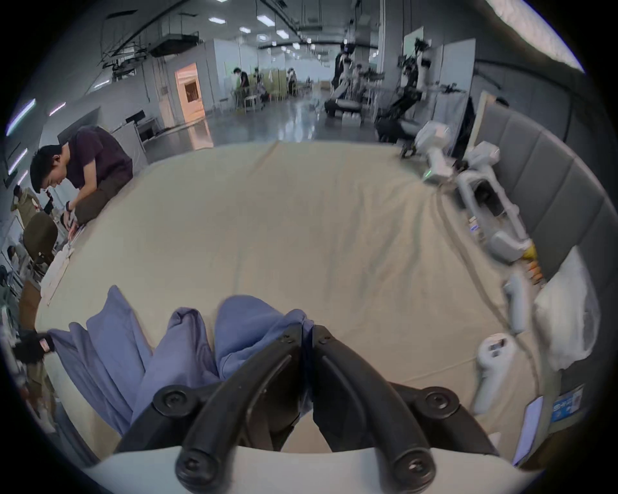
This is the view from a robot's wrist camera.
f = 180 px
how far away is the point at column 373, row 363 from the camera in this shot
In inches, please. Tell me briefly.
About 7.5 in.

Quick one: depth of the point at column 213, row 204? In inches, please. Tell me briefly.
Roughly 15.5 in.

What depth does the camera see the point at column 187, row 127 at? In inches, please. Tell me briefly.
Roughly 153.6 in.

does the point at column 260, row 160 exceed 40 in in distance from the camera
no

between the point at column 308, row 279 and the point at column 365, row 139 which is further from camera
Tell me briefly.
The point at column 365, row 139, by depth.

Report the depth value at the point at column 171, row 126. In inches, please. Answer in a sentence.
Its depth is about 173.0 in.

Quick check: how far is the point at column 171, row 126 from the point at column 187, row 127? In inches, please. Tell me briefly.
Roughly 65.1 in.

